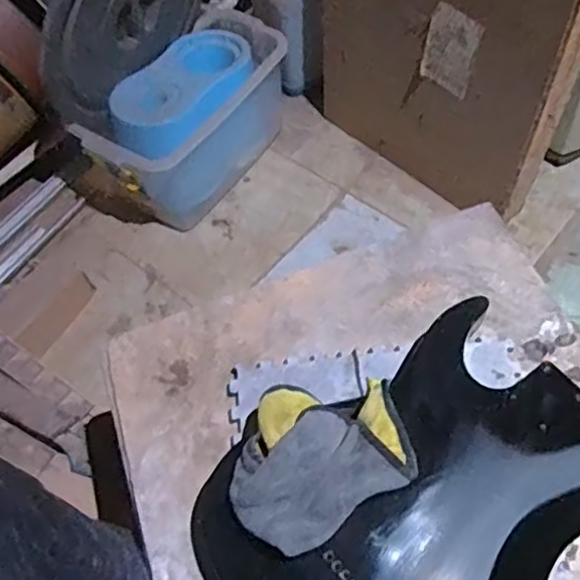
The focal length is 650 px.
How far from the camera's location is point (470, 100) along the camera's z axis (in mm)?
1100

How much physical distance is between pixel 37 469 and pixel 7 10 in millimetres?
866

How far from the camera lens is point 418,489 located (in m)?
0.589

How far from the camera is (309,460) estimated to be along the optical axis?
0.572 metres

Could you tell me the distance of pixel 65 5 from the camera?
1.015 meters

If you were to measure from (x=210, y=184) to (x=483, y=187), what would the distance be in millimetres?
538

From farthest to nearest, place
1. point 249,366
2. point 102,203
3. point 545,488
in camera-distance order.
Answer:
point 102,203, point 249,366, point 545,488

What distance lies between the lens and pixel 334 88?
54.24 inches

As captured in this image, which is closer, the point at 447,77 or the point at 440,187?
the point at 447,77

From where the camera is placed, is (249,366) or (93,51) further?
(93,51)

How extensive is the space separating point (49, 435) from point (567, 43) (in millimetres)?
967

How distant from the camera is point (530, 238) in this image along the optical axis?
1.266 metres

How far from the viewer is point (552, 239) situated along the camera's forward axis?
1261 millimetres

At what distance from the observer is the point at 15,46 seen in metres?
1.300

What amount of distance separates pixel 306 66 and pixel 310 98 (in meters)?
0.073

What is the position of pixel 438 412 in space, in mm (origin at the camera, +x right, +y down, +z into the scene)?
(143, 117, 625)

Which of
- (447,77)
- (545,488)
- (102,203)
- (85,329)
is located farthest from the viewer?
(102,203)

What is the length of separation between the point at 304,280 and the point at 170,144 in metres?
0.505

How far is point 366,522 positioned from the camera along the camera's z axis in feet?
1.905

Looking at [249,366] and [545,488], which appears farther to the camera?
[249,366]

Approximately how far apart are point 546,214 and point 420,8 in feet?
1.599

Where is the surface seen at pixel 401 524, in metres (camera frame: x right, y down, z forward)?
(0.098, 0.207, 0.575)

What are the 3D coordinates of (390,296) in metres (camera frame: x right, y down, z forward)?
(0.117, 0.008, 0.760)
